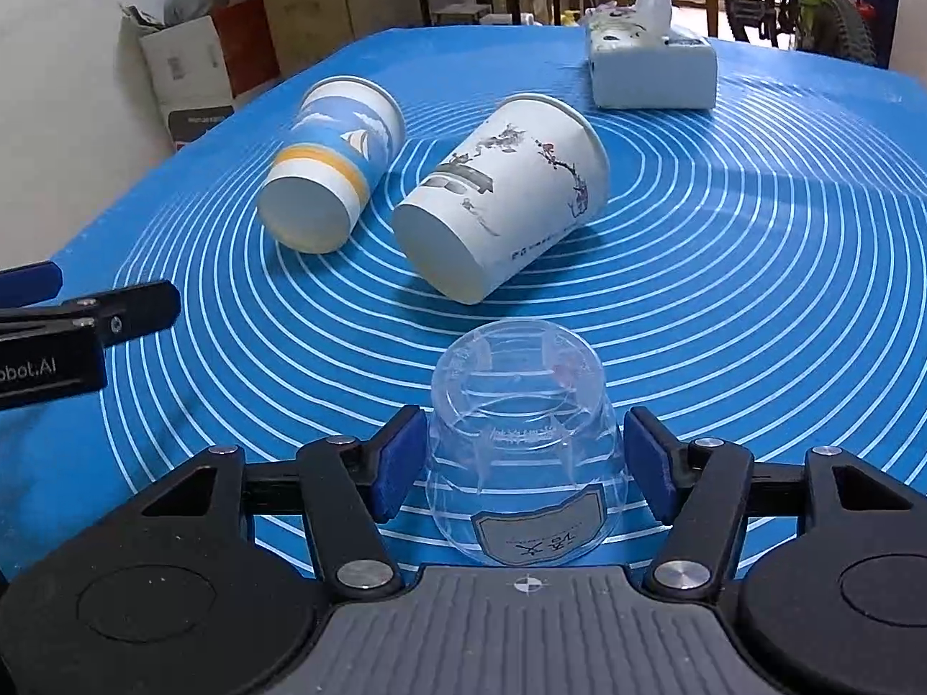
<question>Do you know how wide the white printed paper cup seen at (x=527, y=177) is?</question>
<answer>I'd say 2.2in.</answer>
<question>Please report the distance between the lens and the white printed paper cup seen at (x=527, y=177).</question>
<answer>Depth: 8.1in.</answer>
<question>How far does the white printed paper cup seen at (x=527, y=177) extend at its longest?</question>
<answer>It's 3.7in long.</answer>
